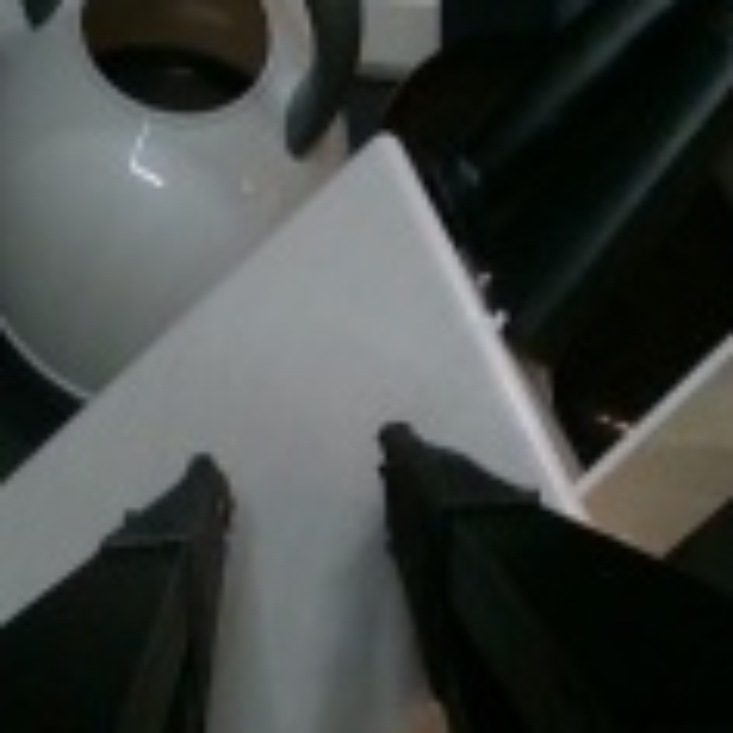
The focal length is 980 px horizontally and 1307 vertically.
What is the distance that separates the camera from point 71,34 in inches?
10.55

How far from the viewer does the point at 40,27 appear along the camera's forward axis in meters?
0.27

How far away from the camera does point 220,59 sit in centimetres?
31.2

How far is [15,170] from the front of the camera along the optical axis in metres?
0.27

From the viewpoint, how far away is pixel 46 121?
0.26 meters

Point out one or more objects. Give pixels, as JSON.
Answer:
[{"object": "holder", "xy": [307, 400]}, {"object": "cleaver", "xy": [245, 475]}]

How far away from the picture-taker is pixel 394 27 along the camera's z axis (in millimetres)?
352

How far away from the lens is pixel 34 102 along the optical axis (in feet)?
0.87

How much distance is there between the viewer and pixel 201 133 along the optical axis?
26.0 centimetres
